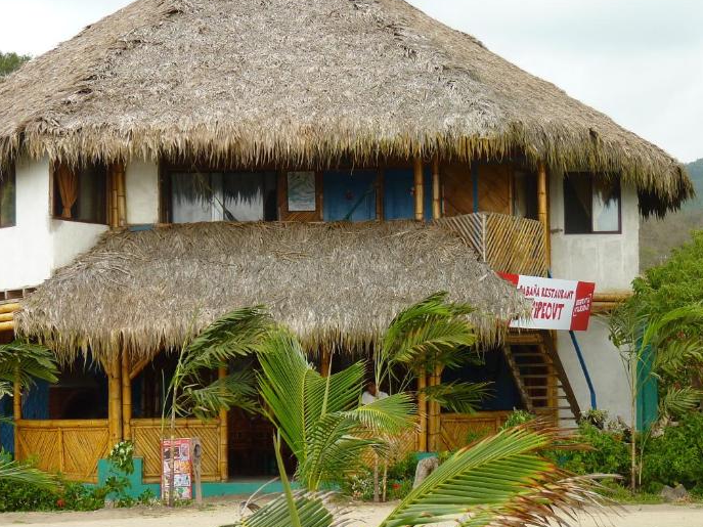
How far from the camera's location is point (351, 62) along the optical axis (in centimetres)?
1822

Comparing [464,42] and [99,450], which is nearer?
[99,450]

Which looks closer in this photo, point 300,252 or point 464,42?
point 300,252

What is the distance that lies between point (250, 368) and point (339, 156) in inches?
128

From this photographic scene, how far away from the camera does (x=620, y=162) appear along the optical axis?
1797 centimetres

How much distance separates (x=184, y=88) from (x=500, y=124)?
4.58 metres

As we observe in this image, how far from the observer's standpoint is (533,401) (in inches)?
711

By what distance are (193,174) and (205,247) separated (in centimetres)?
172

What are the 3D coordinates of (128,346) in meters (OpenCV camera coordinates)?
(-2.83, 1.05, 15.55)

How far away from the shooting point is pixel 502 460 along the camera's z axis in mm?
3904

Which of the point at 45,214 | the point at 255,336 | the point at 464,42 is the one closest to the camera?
the point at 255,336

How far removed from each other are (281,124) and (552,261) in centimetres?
493

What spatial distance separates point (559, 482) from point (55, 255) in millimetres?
13513

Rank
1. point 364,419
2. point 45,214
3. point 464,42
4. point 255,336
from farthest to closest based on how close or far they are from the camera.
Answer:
1. point 464,42
2. point 45,214
3. point 255,336
4. point 364,419

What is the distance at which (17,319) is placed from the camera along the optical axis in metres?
15.2

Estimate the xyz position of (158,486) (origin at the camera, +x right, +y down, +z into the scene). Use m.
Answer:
(-2.49, 2.87, 15.84)

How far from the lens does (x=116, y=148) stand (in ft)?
53.7

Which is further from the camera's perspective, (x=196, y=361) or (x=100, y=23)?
(x=100, y=23)

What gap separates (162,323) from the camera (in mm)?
15293

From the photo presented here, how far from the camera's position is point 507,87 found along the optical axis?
18.5 metres

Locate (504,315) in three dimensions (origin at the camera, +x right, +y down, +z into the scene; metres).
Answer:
(1.97, 0.67, 15.69)

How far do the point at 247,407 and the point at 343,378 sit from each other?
8409 mm

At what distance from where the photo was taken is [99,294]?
15716 millimetres
